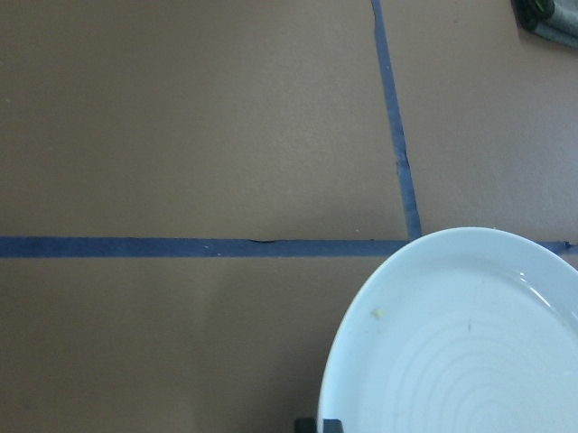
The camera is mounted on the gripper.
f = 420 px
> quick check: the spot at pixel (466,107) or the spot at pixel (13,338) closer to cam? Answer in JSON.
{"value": "spot at pixel (13,338)"}
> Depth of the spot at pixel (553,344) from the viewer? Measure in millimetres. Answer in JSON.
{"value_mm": 224}
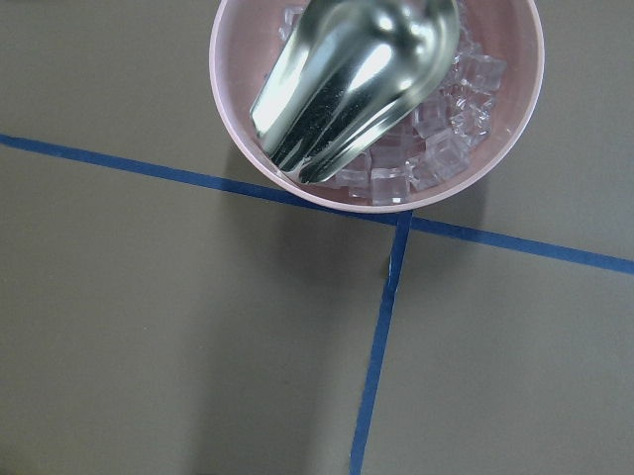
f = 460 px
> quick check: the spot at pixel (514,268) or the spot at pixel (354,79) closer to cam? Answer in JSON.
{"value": "spot at pixel (354,79)"}
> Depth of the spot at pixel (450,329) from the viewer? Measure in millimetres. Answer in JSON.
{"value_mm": 344}
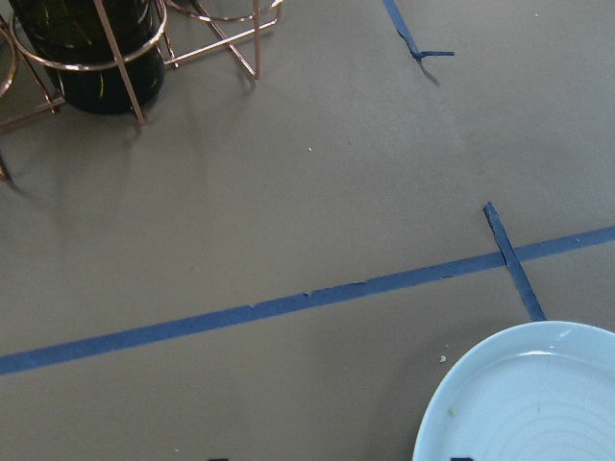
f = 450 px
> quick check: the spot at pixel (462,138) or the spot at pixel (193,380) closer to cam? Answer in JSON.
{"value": "spot at pixel (193,380)"}
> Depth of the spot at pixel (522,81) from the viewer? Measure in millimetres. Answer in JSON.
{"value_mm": 361}
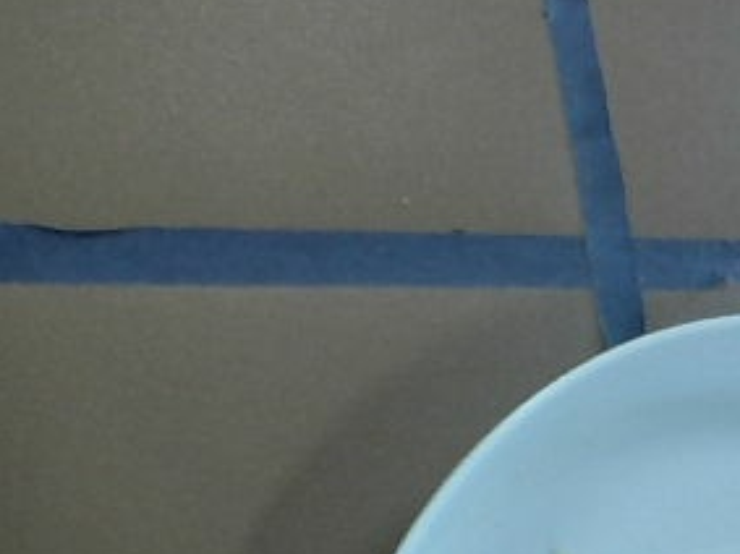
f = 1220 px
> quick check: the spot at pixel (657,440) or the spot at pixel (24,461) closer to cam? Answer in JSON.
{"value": "spot at pixel (24,461)"}
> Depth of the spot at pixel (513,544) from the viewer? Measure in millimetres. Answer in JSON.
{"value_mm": 192}
